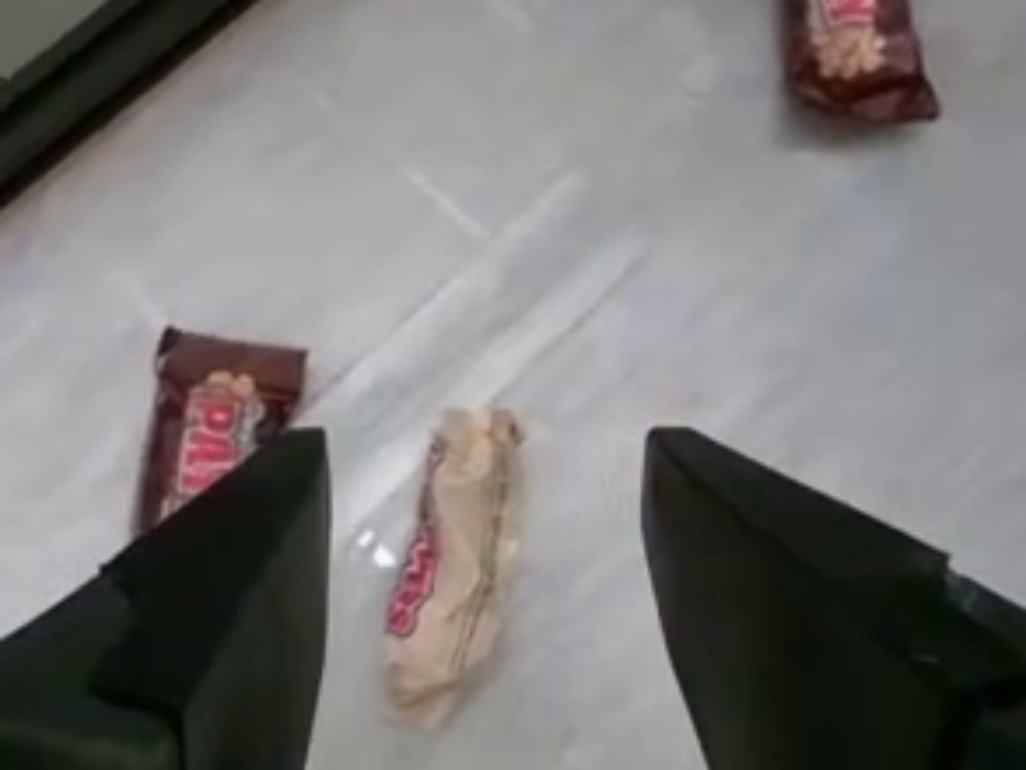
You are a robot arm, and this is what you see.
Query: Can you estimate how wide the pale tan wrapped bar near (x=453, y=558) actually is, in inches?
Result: 1.0 in
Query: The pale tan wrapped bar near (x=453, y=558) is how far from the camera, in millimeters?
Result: 279 mm
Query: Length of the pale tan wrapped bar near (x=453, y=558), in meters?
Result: 0.080 m
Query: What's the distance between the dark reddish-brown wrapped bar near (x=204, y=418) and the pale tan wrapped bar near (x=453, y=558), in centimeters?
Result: 7.2 cm
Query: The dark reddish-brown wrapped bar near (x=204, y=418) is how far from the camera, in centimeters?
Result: 28.9 cm
